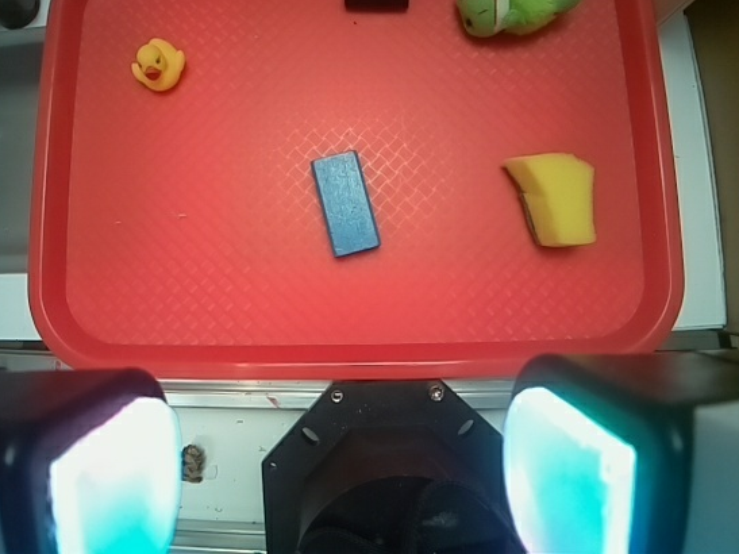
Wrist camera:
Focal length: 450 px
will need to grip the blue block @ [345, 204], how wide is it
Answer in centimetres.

It's about 3.0 cm across.

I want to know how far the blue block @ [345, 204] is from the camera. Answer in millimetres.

Its depth is about 282 mm.

